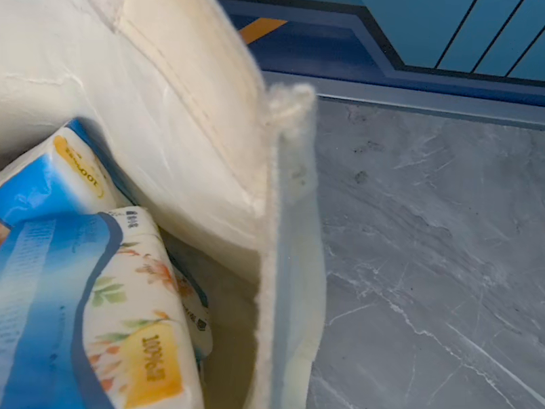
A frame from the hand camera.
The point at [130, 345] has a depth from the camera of 13.6 cm.
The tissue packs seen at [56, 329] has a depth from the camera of 13.8 cm.
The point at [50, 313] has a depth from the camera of 14.4 cm.
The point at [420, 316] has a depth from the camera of 39.8 cm.
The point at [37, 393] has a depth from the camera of 11.4 cm.
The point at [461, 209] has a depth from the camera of 44.2 cm.
